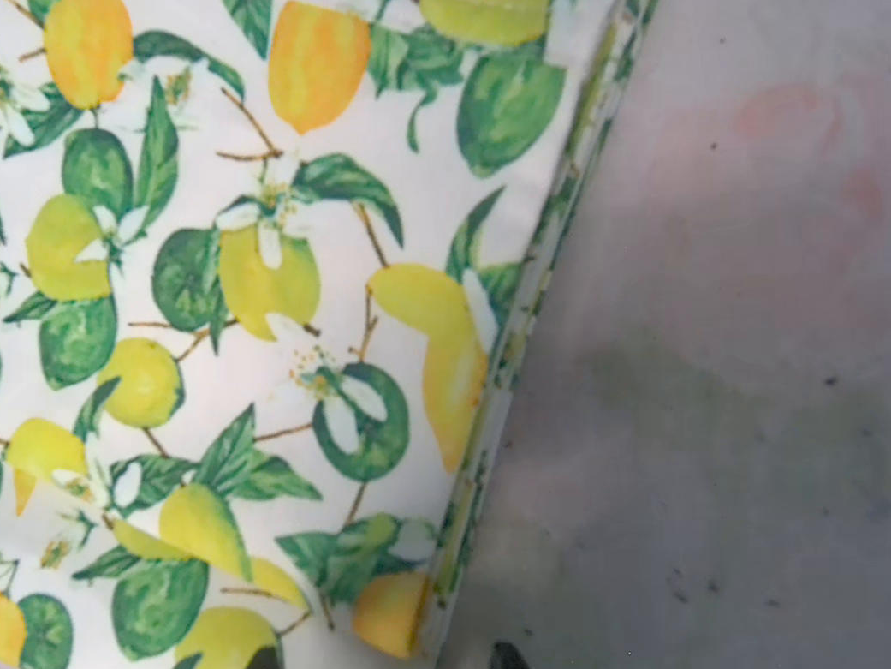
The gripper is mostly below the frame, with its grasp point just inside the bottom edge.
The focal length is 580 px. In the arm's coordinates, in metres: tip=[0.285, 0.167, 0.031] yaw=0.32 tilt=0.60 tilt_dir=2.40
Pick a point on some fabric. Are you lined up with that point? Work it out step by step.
Fabric: at (75, 140)
Spot straight below the gripper: (392, 635)
Gap right in the picture ≈ -0.072 m
Gap up in the picture ≈ 0.092 m
Picture right, in the arm's axes = (cos(yaw), sin(yaw)) = (cos(0.32), sin(0.32)) = (0.949, 0.315)
Picture up, in the arm's axes = (-sin(yaw), cos(yaw)) = (-0.315, 0.949)
Move = gap right × picture right + gap up × picture up = -0.072 × (0.949, 0.315) + 0.092 × (-0.315, 0.949) = (-0.097, 0.065) m
New position = tip + move = (0.285, 0.167) + (-0.097, 0.065) = (0.188, 0.232) m
Length of the move = √((-0.097)² + 0.065²) = 0.117 m
Lined up (within 0.02 m)? 0.117 ≥ 0.02, so no
